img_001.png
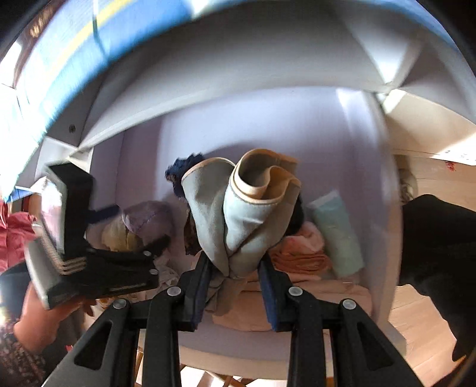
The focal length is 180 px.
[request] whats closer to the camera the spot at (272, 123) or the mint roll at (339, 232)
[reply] The mint roll at (339, 232).
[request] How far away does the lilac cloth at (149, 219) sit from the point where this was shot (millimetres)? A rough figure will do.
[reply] 256 mm.
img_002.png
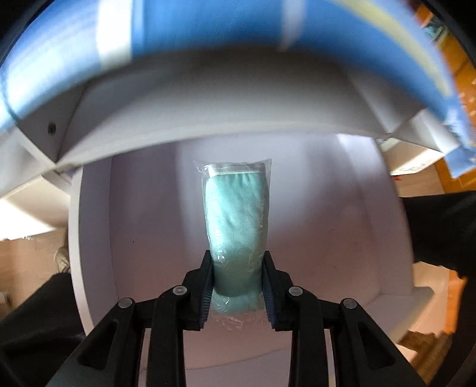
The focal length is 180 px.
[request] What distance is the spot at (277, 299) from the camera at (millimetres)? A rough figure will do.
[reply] 70 mm.
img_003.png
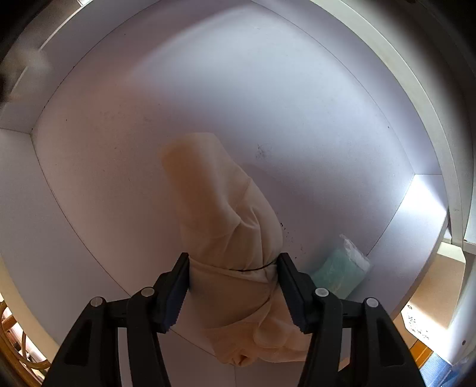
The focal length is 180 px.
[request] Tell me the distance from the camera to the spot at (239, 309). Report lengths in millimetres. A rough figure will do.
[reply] 95 mm.
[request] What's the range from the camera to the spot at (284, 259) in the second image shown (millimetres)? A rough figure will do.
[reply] 239 mm.
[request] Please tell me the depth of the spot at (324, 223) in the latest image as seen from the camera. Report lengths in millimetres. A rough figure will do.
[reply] 149 mm.
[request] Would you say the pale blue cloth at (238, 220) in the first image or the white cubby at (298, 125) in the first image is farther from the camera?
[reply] The white cubby.
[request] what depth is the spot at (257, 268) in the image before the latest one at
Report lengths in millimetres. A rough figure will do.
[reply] 100 mm.
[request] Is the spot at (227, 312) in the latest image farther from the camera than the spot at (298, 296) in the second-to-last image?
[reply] Yes.
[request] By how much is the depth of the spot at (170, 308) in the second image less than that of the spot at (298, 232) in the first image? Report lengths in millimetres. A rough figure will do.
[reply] 141 mm.
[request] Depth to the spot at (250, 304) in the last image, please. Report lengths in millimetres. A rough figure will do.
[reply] 95 mm.
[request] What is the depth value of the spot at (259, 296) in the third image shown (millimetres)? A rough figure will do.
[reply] 96 mm.
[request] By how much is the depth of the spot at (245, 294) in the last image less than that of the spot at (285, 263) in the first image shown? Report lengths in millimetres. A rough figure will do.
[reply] 106 mm.
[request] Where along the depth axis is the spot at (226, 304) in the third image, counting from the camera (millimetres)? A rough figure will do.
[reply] 95 mm.
